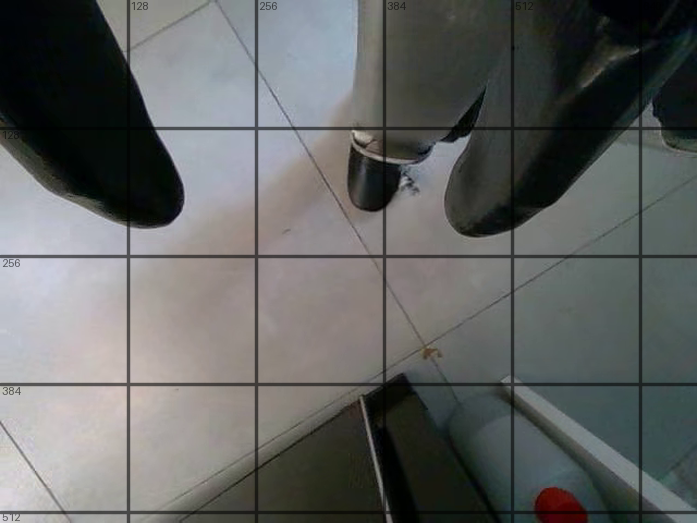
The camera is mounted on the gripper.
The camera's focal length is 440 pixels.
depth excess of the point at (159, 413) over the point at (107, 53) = 21.1 inches
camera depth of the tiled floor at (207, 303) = 24.1 inches
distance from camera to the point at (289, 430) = 24.2 inches
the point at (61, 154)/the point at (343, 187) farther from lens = The point at (343, 187)
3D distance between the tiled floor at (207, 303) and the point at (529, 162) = 23.3 inches
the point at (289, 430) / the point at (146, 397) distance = 8.1 inches
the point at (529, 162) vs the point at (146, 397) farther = The point at (146, 397)
